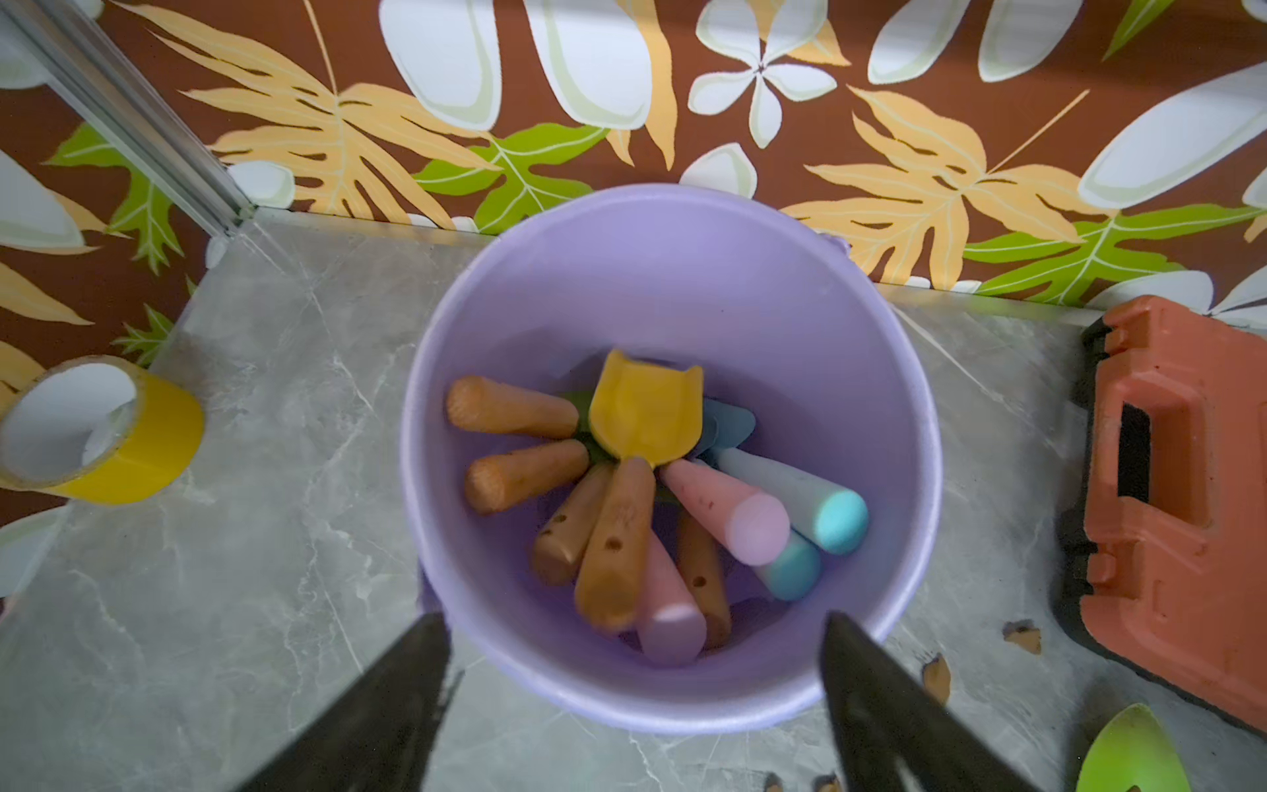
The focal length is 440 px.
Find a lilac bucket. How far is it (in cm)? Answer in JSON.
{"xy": [683, 276], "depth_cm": 24.1}
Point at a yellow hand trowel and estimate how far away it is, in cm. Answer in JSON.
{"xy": [649, 400], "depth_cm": 23.2}
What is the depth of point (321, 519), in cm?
32.2
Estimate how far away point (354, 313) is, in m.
0.389
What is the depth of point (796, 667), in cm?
14.3
